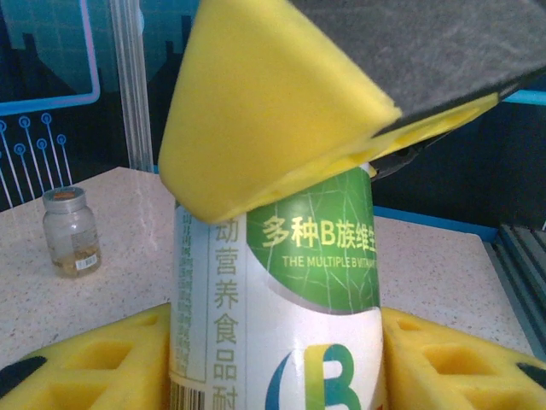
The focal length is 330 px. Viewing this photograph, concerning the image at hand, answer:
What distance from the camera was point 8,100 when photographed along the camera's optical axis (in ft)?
1.603

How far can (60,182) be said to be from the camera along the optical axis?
592 mm

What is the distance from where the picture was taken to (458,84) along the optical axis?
0.146 feet

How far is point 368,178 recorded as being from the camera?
2.90 inches

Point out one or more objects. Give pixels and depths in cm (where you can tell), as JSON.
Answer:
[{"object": "small clear glass jar", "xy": [70, 231]}, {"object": "white vitamin bottle", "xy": [281, 282], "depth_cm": 5.9}]

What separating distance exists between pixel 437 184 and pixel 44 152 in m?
0.671

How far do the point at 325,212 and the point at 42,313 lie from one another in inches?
14.38

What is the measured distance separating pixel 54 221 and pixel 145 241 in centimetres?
12.4

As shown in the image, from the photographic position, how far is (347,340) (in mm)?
61

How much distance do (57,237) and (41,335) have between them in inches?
3.97

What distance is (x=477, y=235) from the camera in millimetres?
521

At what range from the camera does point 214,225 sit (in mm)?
63

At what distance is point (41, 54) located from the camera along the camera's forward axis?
519 millimetres

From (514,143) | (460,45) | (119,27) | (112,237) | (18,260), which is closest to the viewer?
(460,45)

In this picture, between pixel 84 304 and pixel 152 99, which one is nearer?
pixel 84 304

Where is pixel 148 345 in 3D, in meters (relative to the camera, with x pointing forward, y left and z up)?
(0.069, 0.026, -0.029)

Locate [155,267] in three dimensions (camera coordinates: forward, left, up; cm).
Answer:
(40.0, 14.2, -7.6)

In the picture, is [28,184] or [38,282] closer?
[38,282]
